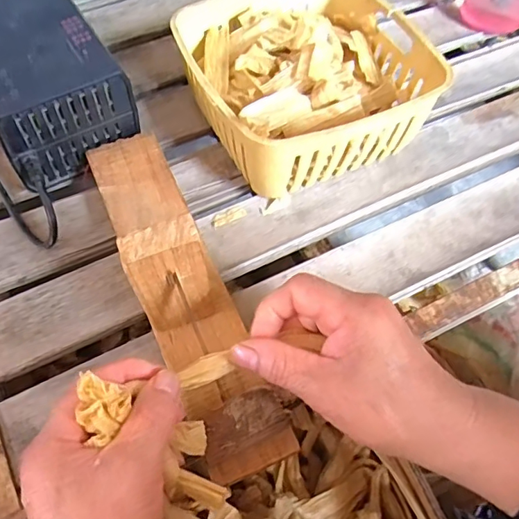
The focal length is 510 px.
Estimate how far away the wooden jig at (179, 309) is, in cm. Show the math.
Endpoints: (114, 143), (256, 474)
Physical span ≈ 23.0 cm
Span in the image = √((256 - 114)² + (474 - 143)²) = 360 px
Distance from the camera = focal length · physical span / span in the image = 510 · 23.0 / 360 = 32.6 cm
